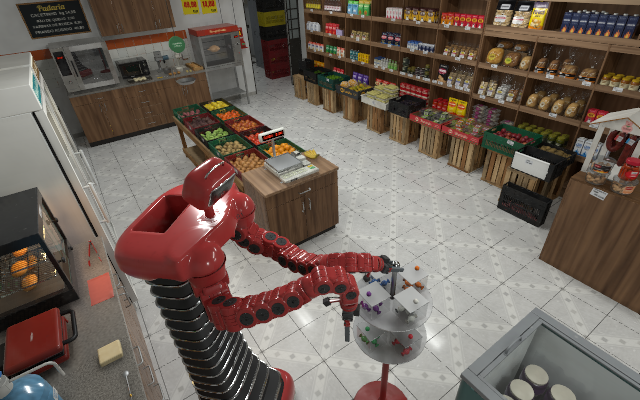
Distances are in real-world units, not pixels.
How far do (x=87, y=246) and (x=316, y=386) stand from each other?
1.855 meters

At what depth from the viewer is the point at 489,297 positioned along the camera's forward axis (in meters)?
3.028

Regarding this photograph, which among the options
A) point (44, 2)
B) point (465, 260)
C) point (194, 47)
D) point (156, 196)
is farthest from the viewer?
point (194, 47)

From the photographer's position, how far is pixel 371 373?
2.526m

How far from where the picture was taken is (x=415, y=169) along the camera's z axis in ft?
16.068

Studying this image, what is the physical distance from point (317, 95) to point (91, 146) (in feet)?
13.680

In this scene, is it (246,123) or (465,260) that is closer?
(465,260)

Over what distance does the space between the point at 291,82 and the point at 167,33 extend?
292.2 centimetres

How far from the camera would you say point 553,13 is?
3698 millimetres

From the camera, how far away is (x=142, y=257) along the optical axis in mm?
1241

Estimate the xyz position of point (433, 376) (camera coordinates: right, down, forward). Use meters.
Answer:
(0.794, 1.235, 2.486)

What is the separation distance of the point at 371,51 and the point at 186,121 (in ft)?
10.564

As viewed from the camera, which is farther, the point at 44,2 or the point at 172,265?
the point at 44,2

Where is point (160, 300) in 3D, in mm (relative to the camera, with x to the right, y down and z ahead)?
(-697, 439, 1552)

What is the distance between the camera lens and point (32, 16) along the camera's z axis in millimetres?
5422

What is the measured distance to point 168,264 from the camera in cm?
121.5

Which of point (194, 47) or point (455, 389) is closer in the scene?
point (455, 389)

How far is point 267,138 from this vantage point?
131.56 inches

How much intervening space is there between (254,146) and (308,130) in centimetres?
230.7

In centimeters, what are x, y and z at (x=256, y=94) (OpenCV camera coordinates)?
(-144.5, -240.1, 808.4)

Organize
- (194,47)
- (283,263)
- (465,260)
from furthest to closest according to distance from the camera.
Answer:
(194,47)
(465,260)
(283,263)

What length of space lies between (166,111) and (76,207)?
446.7 centimetres

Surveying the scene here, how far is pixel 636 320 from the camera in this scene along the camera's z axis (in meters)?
2.773
